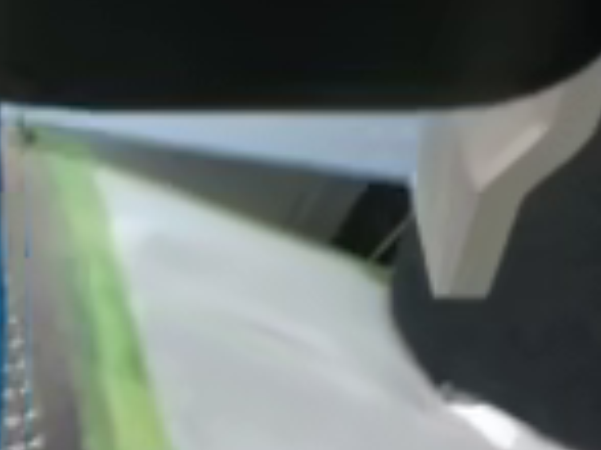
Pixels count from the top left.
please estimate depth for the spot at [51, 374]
Roughly 53.2 centimetres.
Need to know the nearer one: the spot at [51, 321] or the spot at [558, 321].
The spot at [51, 321].
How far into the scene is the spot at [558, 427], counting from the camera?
Roughly 85.6 centimetres.
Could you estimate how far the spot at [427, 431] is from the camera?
Roughly 77.1 centimetres.
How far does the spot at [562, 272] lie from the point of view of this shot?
Roughly 85.0 centimetres.
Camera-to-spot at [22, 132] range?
Roughly 84.1 centimetres.
